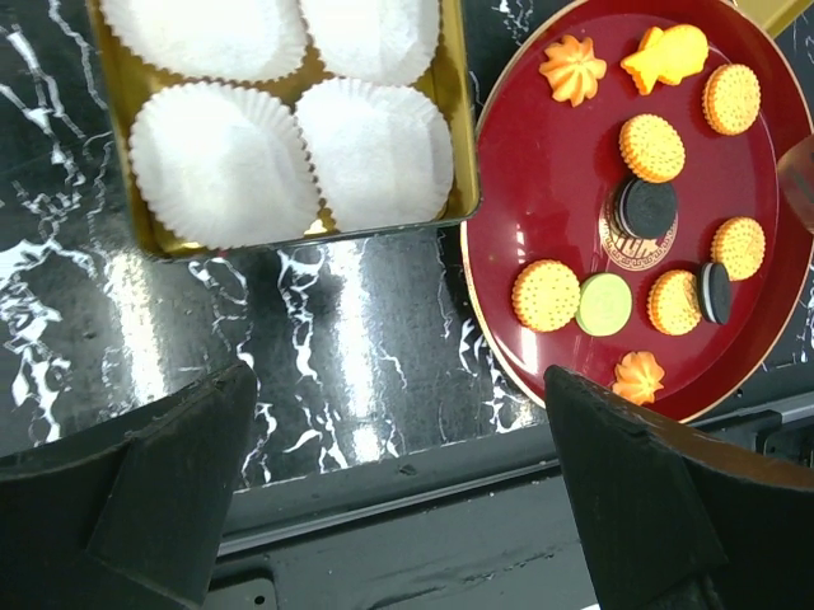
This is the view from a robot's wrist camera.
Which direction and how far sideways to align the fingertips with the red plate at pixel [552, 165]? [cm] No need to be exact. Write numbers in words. Ten centimetres right.
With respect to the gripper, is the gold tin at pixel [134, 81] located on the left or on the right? Left.
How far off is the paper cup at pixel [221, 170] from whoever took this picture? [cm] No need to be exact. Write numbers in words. Twenty-six centimetres.
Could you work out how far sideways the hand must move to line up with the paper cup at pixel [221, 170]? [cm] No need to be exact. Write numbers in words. Ten centimetres left.
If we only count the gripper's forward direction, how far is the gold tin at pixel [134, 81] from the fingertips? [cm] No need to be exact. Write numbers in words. Fifteen centimetres.
